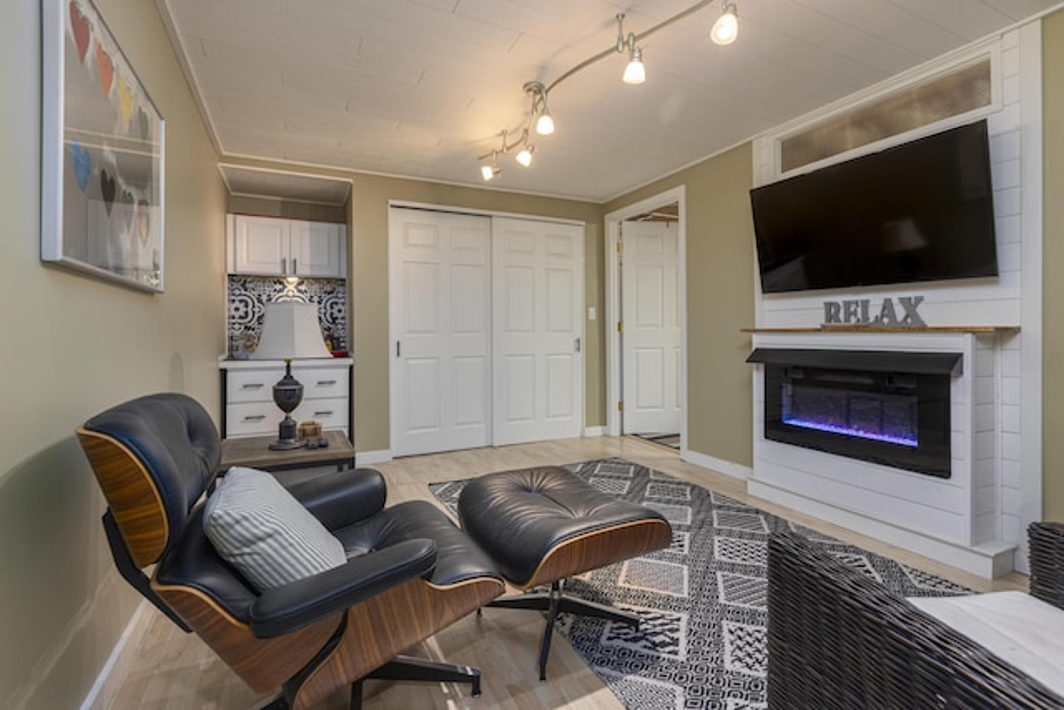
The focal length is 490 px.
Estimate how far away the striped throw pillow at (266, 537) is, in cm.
112.4
